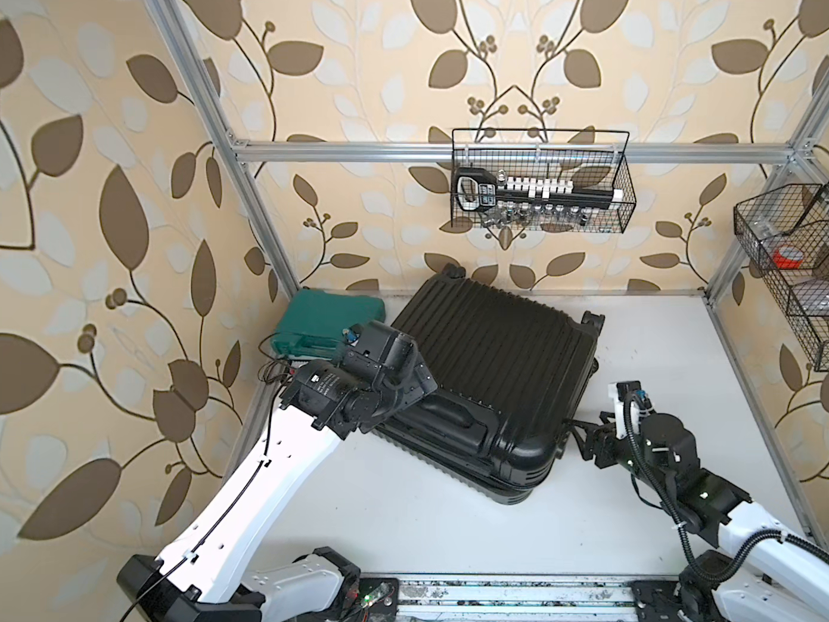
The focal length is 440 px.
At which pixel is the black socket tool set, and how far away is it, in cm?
(497, 201), 88.6 cm
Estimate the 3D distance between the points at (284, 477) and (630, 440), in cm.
42.5
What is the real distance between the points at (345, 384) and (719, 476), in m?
0.52
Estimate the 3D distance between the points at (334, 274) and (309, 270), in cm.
7.4
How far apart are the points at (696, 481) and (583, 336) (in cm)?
33.7
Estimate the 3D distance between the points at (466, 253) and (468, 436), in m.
0.58
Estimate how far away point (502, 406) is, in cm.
76.9
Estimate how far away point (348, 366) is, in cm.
53.2
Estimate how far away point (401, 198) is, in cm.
104.0
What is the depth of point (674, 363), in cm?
109.0
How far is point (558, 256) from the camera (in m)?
1.18
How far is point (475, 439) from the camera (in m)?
0.73
